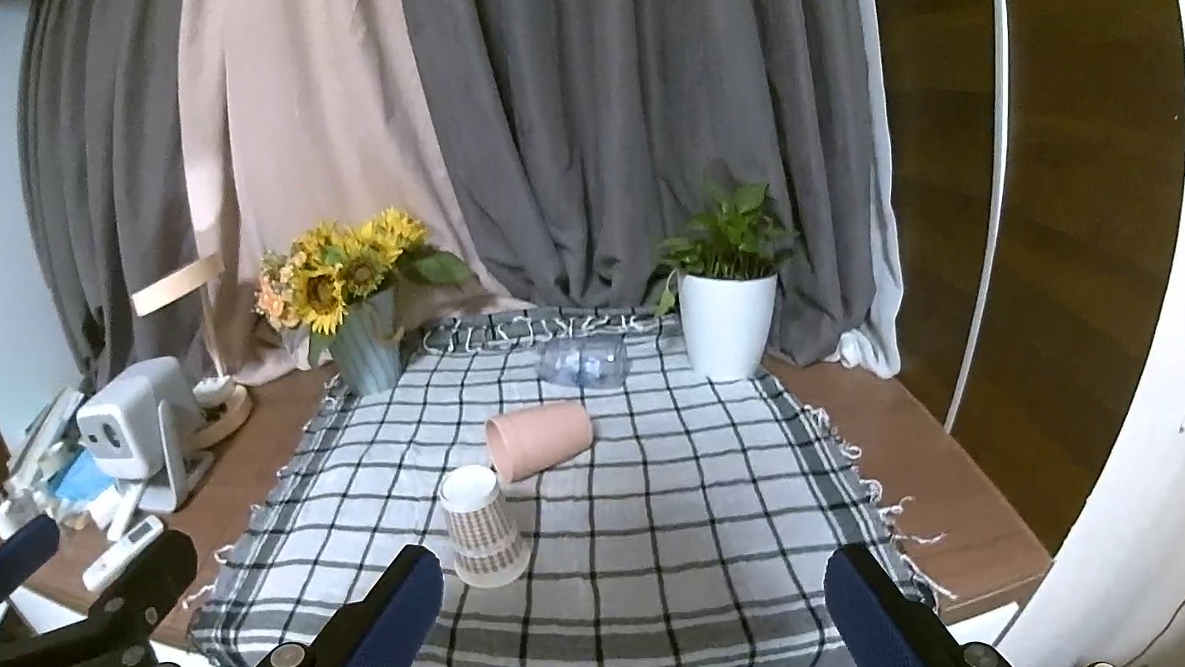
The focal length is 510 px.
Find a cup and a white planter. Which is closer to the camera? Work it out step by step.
Cup: pixel (535, 438), depth ~ 53.1 cm
White planter: pixel (724, 315), depth ~ 66.4 cm
Depths: 53.1 < 66.4
Closer: cup
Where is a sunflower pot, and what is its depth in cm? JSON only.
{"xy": [365, 349], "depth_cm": 69.3}
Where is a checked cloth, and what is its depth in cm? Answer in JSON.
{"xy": [668, 599], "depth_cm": 40.8}
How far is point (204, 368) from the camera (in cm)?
77.5
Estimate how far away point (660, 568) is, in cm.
43.8
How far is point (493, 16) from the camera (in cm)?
56.7
